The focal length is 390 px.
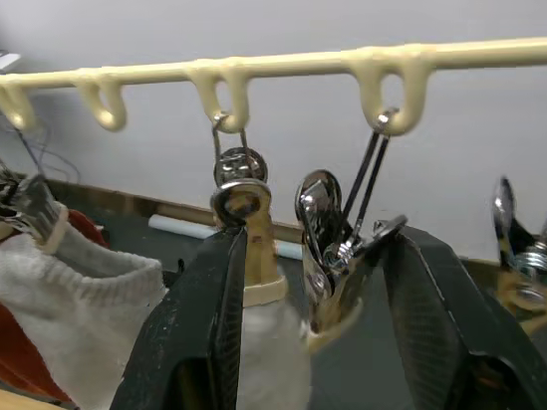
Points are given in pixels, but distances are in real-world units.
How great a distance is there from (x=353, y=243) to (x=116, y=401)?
59 millimetres

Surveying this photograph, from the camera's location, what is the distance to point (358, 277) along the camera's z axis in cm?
9.4

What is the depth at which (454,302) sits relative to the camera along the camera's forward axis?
67 millimetres

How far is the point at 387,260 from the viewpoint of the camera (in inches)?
3.65

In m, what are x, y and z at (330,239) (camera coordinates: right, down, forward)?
(0.014, 0.009, 0.099)

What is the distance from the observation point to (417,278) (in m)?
0.078

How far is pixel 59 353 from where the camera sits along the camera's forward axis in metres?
0.197

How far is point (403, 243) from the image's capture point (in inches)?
3.40

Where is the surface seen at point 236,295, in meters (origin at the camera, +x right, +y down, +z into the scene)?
(-0.008, 0.019, 0.082)

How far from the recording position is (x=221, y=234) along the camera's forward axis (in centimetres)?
9.3

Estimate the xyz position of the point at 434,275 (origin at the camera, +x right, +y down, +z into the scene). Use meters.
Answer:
(0.030, 0.013, 0.072)

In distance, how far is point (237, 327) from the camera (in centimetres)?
8.1

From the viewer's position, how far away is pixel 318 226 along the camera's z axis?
4.11 inches
